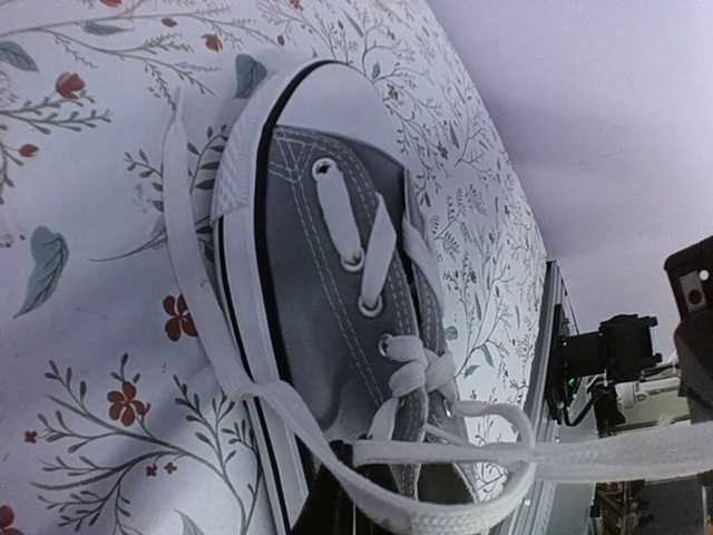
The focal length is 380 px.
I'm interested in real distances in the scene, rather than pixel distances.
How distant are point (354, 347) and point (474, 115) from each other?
0.42 m

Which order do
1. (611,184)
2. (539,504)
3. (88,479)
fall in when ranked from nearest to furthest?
(88,479) < (539,504) < (611,184)

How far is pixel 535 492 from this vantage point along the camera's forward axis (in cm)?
32.9

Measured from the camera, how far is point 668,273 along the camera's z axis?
0.12 metres

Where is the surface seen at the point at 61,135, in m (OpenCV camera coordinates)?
(-0.097, -0.042, 0.096)

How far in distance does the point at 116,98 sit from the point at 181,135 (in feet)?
0.10

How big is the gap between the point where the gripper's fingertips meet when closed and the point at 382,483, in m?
0.02

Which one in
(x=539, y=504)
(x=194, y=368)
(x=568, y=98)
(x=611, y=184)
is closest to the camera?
(x=194, y=368)

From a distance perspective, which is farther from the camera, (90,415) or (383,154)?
(383,154)

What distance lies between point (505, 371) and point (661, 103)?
48.3 centimetres

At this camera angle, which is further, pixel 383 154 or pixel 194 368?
pixel 383 154

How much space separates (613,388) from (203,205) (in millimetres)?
977

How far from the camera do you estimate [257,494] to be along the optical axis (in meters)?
0.12

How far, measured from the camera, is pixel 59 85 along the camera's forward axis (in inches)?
3.78

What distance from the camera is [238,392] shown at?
0.12 m

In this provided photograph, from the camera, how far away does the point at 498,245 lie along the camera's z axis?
381 millimetres

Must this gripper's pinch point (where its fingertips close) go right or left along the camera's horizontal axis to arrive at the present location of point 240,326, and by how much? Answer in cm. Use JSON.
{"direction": "left", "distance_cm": 3.8}

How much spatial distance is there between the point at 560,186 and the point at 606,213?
0.321 ft

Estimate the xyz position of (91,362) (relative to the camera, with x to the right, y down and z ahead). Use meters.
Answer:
(-0.077, 0.030, 0.091)

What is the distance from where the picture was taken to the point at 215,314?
0.405 feet

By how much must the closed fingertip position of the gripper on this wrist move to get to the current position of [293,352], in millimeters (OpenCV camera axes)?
(-19, -23, 25)

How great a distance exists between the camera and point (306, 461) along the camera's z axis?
0.12 meters

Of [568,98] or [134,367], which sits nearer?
[134,367]

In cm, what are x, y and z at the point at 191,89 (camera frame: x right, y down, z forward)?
(-6.9, -7.3, 14.0)

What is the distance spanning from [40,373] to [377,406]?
0.11 meters

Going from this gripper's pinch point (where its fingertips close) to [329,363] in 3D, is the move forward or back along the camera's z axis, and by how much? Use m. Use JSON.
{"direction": "forward", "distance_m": 0.030}

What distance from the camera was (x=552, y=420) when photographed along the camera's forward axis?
0.42 m
